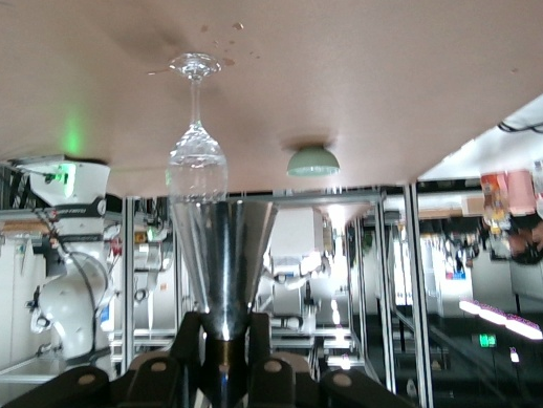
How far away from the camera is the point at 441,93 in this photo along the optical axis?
0.680 m

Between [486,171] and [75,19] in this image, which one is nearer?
[75,19]

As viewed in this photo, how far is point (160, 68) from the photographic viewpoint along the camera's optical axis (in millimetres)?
532

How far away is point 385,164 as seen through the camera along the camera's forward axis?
1.252 m

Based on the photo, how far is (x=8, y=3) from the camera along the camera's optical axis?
0.372 meters

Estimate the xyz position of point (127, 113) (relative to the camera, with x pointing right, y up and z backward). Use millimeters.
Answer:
(-253, 158, -696)

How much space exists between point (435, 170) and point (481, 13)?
1.073m

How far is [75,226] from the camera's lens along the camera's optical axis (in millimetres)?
1001

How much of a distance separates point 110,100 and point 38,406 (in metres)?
0.604

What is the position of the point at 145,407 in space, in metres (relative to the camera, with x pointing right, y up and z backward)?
(-0.029, -0.047, -0.093)

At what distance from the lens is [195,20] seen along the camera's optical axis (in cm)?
42.4

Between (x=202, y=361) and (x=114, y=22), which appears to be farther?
(x=114, y=22)

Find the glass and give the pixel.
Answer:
(196, 146)

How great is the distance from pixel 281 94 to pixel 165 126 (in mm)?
258

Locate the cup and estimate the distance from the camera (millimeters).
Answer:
[223, 252], 135 millimeters

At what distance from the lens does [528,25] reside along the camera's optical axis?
1.556 feet

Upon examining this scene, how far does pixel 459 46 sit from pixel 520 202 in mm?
1189

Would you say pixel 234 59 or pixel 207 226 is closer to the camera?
pixel 207 226

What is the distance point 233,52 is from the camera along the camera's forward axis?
0.500 m
